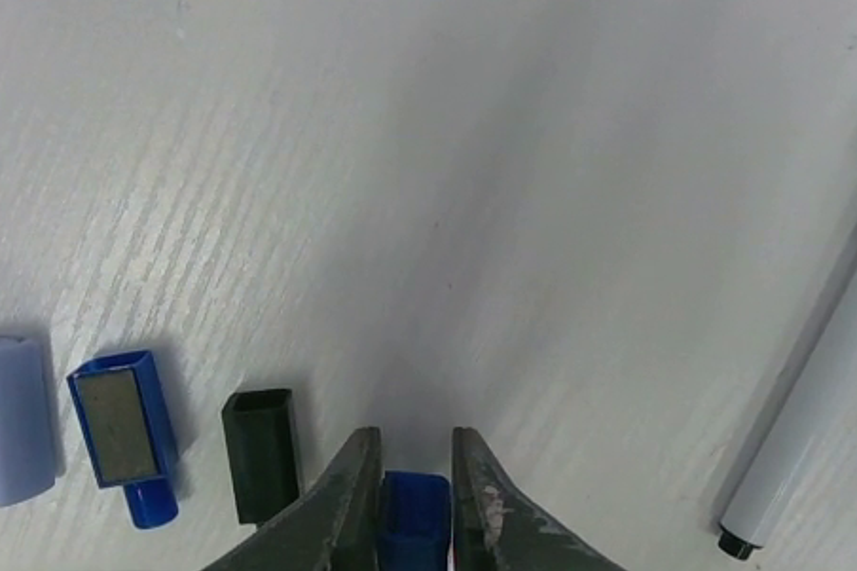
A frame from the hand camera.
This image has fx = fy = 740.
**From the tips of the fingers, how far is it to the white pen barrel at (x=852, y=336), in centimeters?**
9.3 cm.

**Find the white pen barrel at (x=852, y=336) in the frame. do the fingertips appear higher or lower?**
Lower.

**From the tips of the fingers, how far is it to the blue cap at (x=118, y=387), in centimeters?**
5.7 cm.

